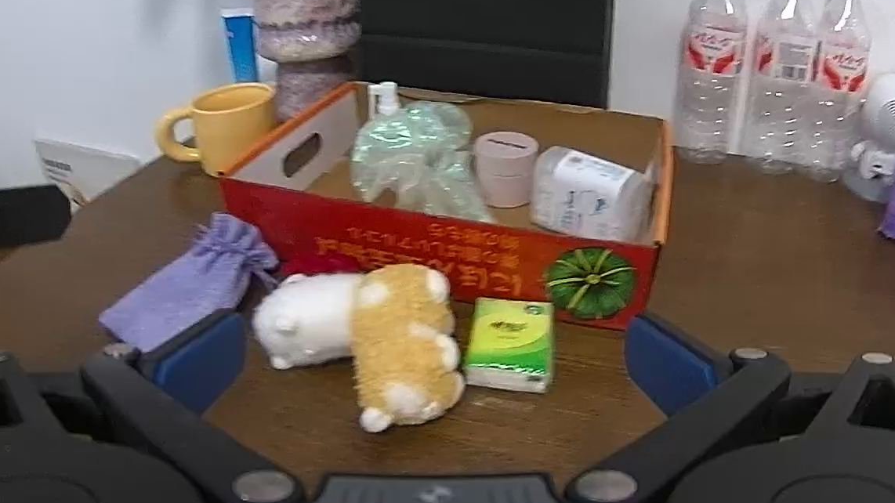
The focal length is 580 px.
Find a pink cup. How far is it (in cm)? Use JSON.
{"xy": [505, 154], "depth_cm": 49.8}
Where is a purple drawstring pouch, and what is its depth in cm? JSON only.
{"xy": [208, 278], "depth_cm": 39.9}
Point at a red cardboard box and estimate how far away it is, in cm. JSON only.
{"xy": [295, 218], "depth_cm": 42.0}
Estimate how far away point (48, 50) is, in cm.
100.7
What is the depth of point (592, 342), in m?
0.36
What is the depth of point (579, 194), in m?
0.44
